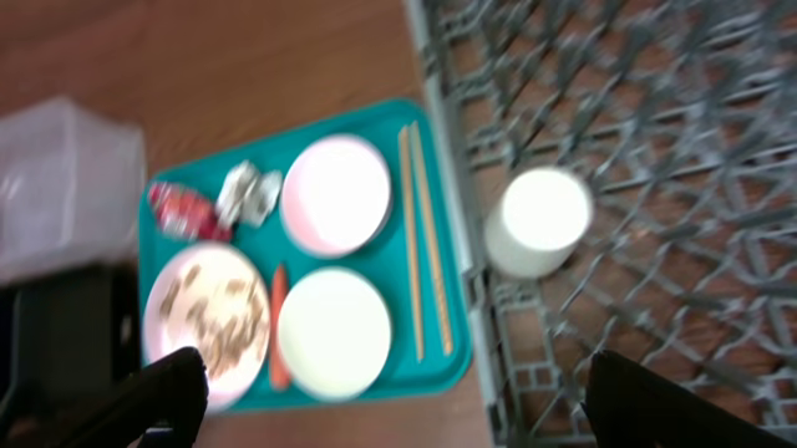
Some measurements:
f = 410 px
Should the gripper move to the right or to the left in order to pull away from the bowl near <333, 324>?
Right.
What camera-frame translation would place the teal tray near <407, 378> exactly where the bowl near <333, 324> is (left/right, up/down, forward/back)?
7.3 centimetres left, 5.7 centimetres up and 0.9 centimetres back.
